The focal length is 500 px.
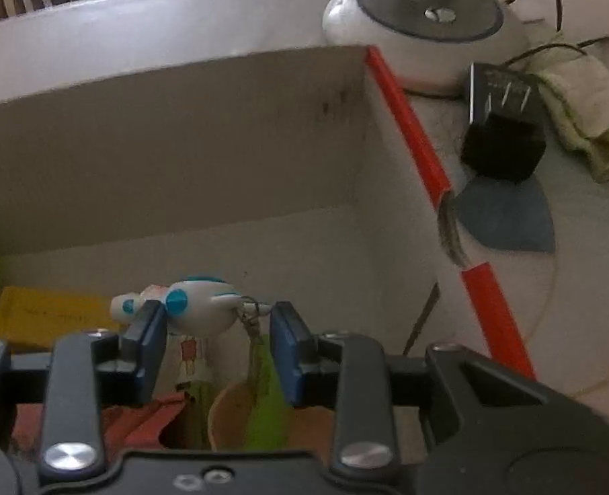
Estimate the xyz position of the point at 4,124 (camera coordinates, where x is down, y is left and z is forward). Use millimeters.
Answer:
(-54, 133, 191)

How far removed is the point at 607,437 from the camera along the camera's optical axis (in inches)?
2.44

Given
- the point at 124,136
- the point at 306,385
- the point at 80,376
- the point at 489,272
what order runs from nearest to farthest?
the point at 80,376, the point at 306,385, the point at 489,272, the point at 124,136

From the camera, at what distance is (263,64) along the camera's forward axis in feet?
0.659

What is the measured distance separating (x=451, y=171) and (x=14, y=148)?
0.246 m

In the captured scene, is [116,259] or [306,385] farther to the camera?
[116,259]

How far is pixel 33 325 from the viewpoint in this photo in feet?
0.665

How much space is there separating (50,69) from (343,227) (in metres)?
0.292

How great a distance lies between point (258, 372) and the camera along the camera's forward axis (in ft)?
0.643

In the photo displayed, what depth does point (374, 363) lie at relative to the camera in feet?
0.291

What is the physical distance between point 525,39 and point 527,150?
14.3cm

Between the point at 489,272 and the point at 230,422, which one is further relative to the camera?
the point at 230,422

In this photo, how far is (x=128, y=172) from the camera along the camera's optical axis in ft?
0.757

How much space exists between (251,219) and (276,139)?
5.7 centimetres

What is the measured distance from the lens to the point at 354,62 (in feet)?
0.676

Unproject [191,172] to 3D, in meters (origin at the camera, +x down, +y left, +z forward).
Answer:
(-0.036, 0.055, 0.239)

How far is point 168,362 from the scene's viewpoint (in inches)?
8.93

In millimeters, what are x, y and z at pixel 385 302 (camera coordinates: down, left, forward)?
(27, -39, 241)

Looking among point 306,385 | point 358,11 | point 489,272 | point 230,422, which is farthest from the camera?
point 358,11

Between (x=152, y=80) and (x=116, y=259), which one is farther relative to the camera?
(x=116, y=259)

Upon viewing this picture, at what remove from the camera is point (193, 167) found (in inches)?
9.35

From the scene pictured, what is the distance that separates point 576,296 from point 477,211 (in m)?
0.077

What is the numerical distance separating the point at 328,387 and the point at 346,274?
160 mm
